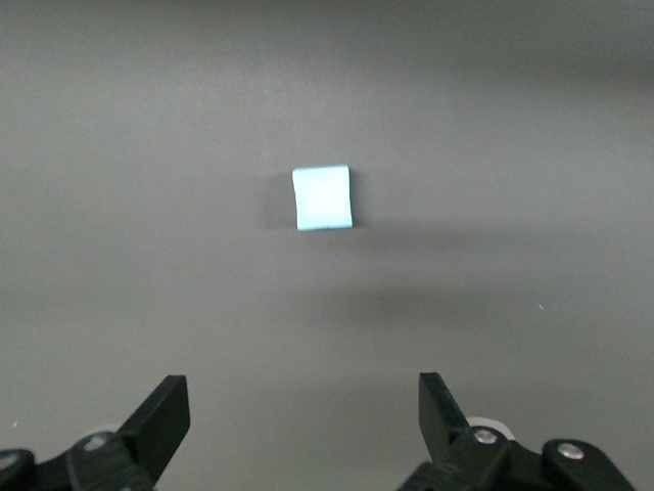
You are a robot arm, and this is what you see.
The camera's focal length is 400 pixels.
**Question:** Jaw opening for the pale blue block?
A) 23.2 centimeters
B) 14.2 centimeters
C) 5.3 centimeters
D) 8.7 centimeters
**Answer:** C

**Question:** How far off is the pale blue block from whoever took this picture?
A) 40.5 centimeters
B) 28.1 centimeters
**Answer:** A

